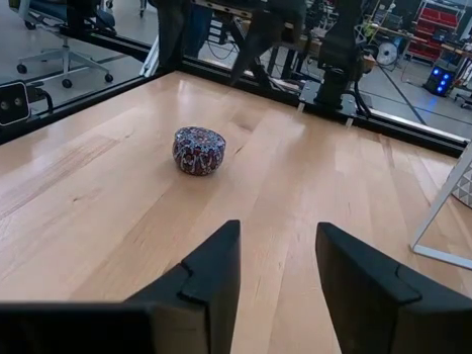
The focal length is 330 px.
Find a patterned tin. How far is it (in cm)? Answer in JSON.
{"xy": [199, 150], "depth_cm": 37.0}
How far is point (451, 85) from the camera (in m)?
3.985
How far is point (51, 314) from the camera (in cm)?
3.5
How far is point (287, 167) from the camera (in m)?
0.465
